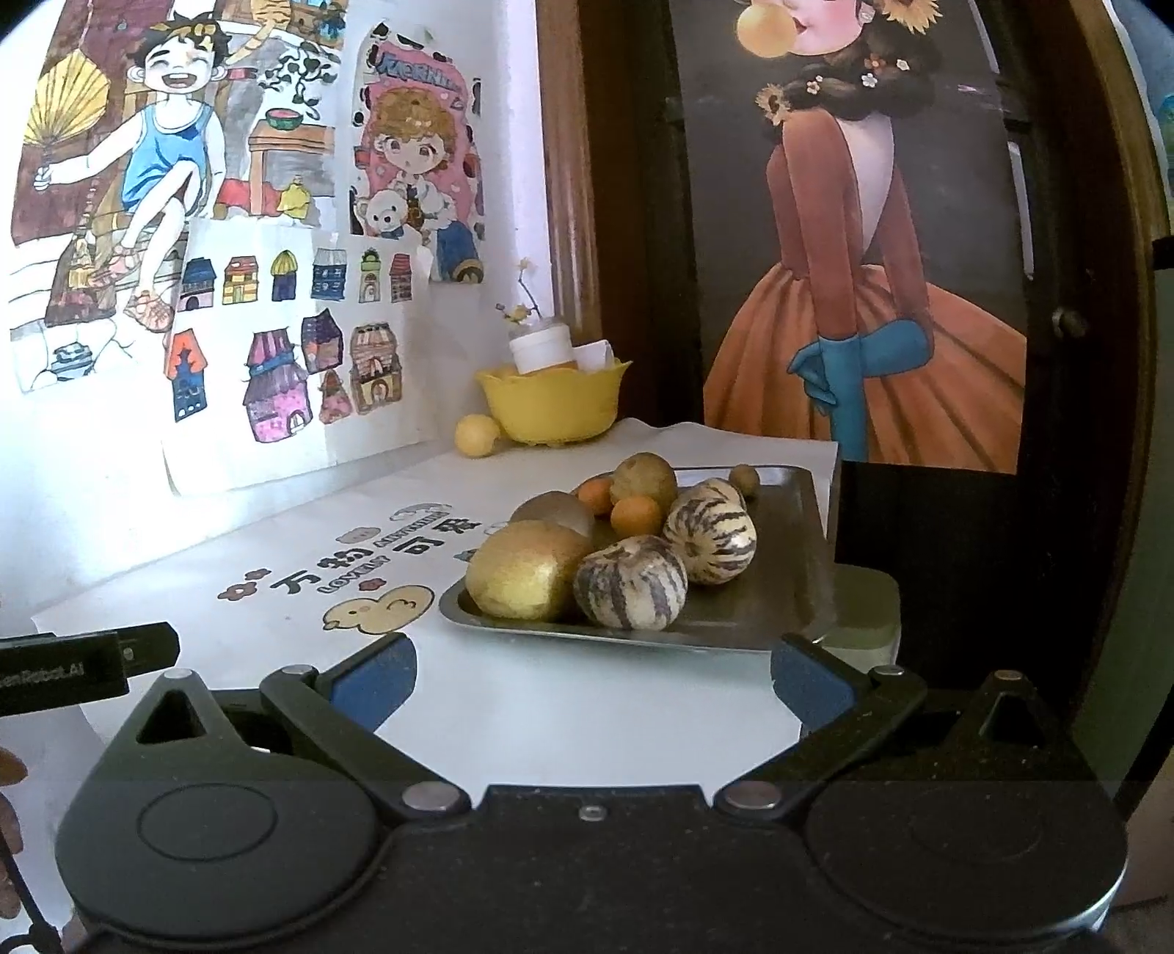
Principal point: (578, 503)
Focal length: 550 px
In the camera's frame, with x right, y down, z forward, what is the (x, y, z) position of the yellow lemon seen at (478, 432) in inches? -5.6, -3.6, 26.5
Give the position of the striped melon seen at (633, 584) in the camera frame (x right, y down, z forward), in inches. 0.7, 1.4, 9.4
